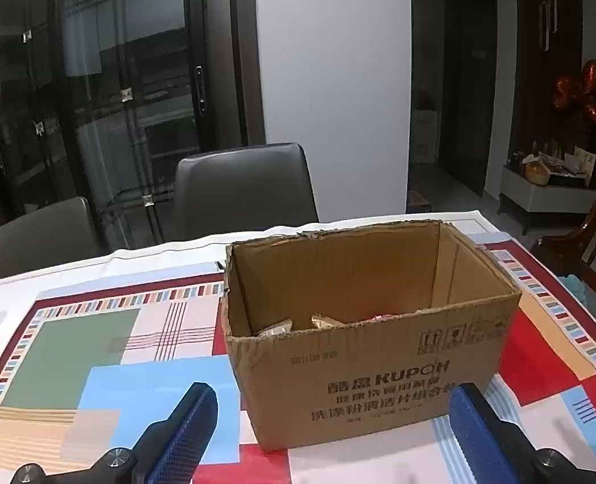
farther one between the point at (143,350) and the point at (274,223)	The point at (274,223).
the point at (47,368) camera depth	40.8 cm.
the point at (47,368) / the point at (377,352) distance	48.6 cm.
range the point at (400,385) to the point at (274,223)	73.1 cm.
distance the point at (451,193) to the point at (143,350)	284.6 cm.
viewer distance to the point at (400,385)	25.8 cm.
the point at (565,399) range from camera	28.1 cm.
